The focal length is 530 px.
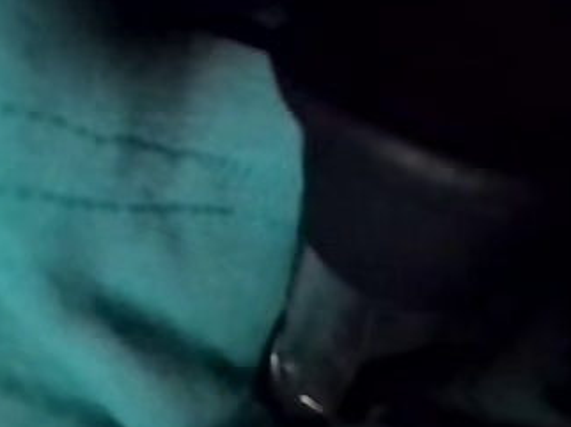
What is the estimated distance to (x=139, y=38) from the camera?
0.178 feet

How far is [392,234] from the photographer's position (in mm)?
62

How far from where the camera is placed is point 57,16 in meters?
0.050

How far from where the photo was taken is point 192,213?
0.062 meters

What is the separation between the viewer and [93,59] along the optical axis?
52 millimetres

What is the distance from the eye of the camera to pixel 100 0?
0.172 feet

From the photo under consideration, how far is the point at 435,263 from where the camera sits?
0.206ft

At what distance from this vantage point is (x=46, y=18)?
0.162 ft

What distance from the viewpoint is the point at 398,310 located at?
6.8 cm
